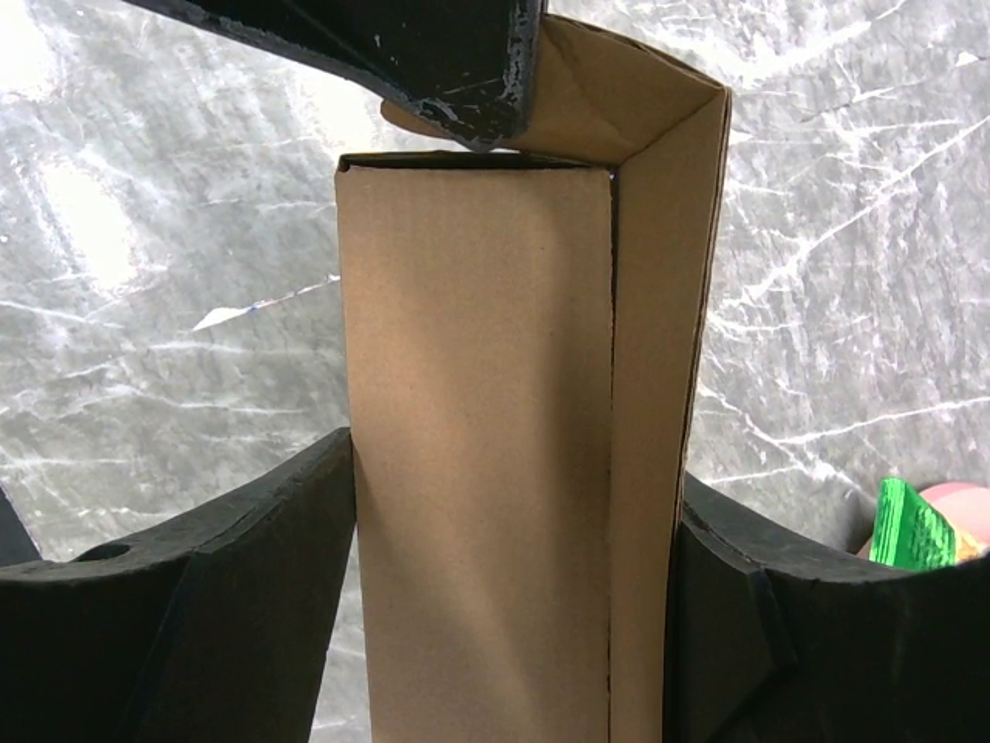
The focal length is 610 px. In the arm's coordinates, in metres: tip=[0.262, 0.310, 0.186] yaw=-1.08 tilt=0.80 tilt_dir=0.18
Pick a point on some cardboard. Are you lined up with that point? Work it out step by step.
Cardboard: at (523, 293)
Going straight down, the gripper lands at: (484, 443)
Error right in the image ≈ 0.005 m
Error up in the image ≈ 0.037 m
Image right, in the arm's axes = (cos(yaw), sin(yaw)) = (cos(-1.08), sin(-1.08)) = (0.471, -0.882)
Image up, in the arm's axes = (-sin(yaw), cos(yaw)) = (0.882, 0.471)
Move = error right · image right + error up · image up = 0.005 · (0.471, -0.882) + 0.037 · (0.882, 0.471) = (0.035, 0.013) m
Goal = tip + move = (0.262, 0.310) + (0.035, 0.013) = (0.297, 0.323) m
Distance to move = √(0.035² + 0.013²) = 0.037 m
Lined up (within 0.02 m)? 0.037 ≥ 0.02, so no
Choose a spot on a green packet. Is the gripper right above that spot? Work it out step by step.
Green packet: at (916, 537)
Going straight down, the gripper lands at: (484, 443)
Error right in the image ≈ 0.311 m
Error up in the image ≈ -0.113 m
Image right, in the arm's axes = (cos(yaw), sin(yaw)) = (cos(-1.08), sin(-1.08)) = (0.471, -0.882)
Image up, in the arm's axes = (-sin(yaw), cos(yaw)) = (0.882, 0.471)
Move = error right · image right + error up · image up = 0.311 · (0.471, -0.882) + (-0.113) · (0.882, 0.471) = (0.047, -0.328) m
Goal = tip + move = (0.262, 0.310) + (0.047, -0.328) = (0.309, -0.018) m
Distance to move = √(0.047² + (-0.328)²) = 0.331 m
Lined up (within 0.02 m)? 0.331 ≥ 0.02, so no
